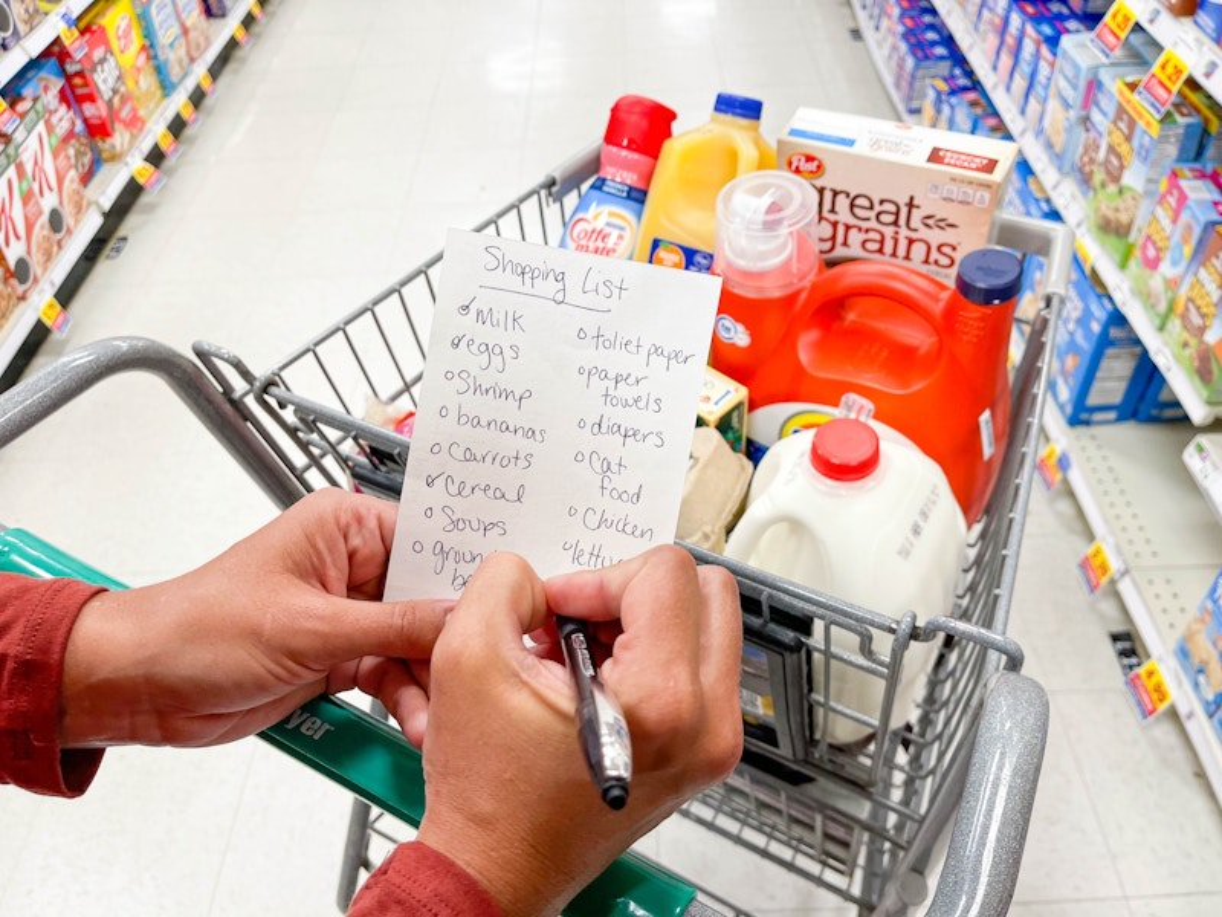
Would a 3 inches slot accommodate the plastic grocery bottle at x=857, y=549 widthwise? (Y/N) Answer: N
